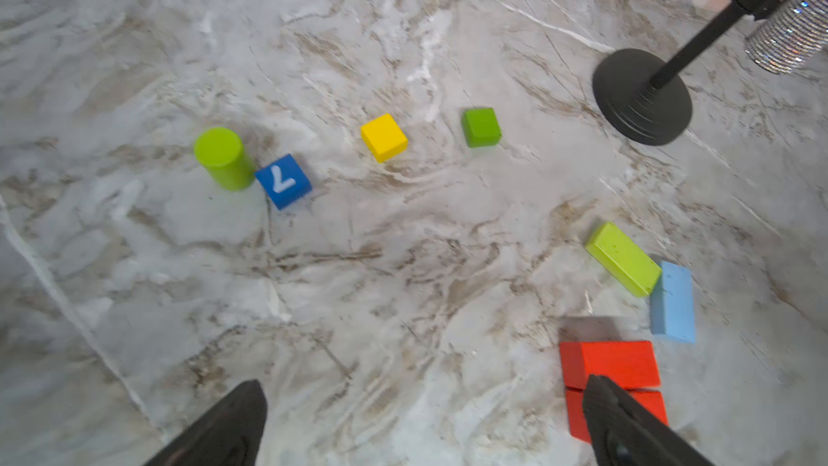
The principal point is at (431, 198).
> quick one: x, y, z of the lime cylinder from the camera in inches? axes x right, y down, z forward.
(-5.6, -1.5, 8.7)
